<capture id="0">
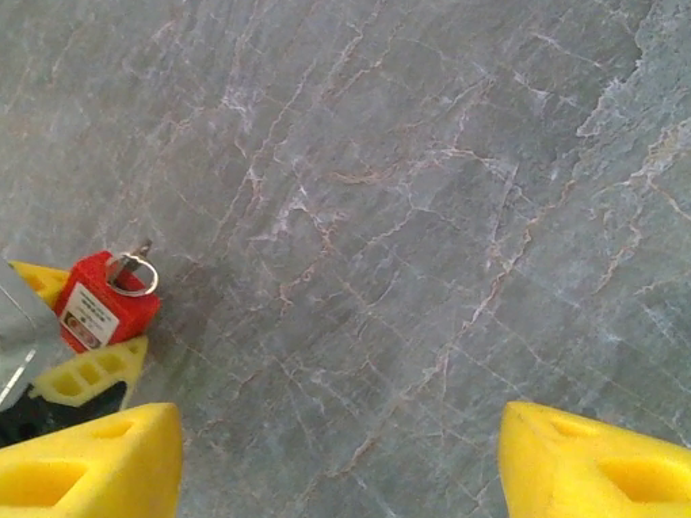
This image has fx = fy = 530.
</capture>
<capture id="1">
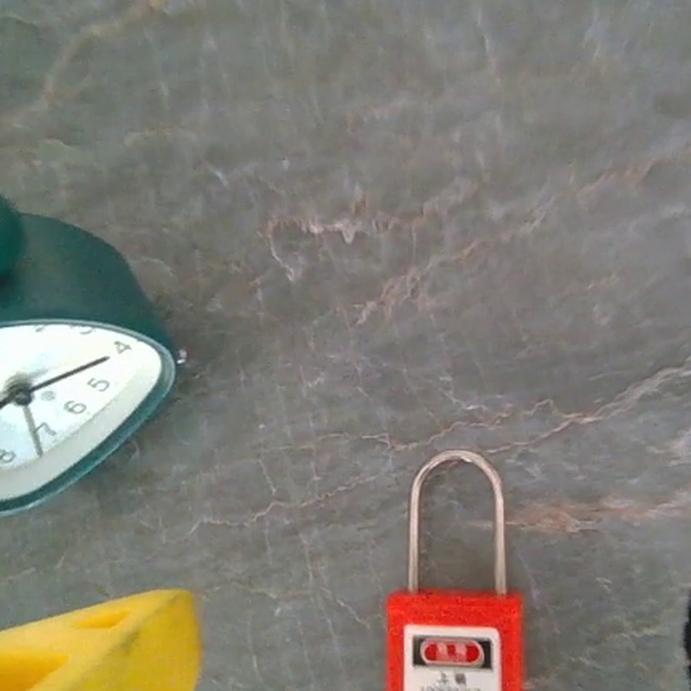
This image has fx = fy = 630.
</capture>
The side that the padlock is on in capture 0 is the left.
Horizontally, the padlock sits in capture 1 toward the right.
